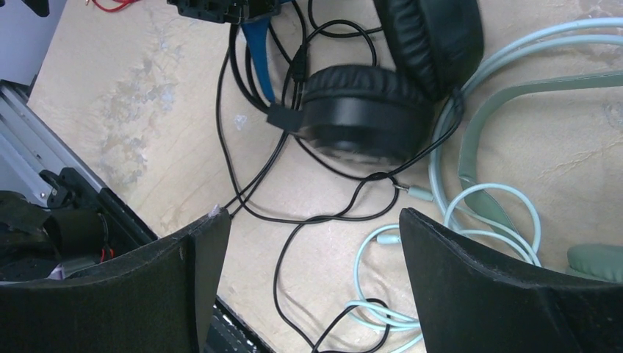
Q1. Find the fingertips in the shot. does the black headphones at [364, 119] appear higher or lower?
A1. higher

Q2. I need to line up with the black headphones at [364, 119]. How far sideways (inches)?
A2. 1.2 in right

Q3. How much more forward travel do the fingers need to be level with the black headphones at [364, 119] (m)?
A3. 0.074 m

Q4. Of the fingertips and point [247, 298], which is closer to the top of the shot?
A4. the fingertips

